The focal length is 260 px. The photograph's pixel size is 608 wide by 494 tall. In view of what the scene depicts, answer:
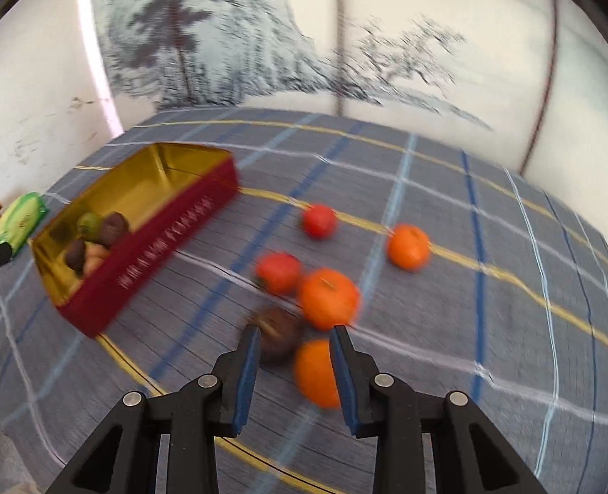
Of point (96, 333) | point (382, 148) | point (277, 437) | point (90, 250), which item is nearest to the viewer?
point (277, 437)

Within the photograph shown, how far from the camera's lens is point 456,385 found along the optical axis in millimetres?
137

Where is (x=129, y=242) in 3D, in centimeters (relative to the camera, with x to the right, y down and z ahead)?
(-13.9, -0.6, 17.1)

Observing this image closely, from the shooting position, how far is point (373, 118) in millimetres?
570

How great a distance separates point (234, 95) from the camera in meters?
0.652

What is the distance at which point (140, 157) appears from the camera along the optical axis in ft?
0.994

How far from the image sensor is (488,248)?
22.8cm

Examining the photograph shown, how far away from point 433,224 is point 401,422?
23.9cm

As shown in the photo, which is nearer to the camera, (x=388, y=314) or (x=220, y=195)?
(x=388, y=314)

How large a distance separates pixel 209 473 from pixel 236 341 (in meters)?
0.129

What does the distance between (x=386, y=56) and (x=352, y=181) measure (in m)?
0.410

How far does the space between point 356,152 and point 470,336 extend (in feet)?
0.965

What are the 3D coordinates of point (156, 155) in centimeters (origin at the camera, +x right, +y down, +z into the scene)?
(-21.9, -14.2, 32.3)

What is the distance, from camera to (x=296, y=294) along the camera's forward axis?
193 mm

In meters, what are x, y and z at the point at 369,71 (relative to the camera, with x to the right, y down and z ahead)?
(0.159, -0.422, 0.492)

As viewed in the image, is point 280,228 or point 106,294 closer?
point 106,294

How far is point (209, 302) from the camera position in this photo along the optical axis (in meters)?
0.187

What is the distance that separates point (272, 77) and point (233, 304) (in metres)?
0.647

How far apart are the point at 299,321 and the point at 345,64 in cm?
61.3

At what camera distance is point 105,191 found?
0.888 feet

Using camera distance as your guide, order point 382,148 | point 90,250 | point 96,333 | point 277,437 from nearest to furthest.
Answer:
point 277,437, point 96,333, point 90,250, point 382,148

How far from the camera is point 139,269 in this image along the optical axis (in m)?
0.189

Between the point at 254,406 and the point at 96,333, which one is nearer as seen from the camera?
the point at 254,406
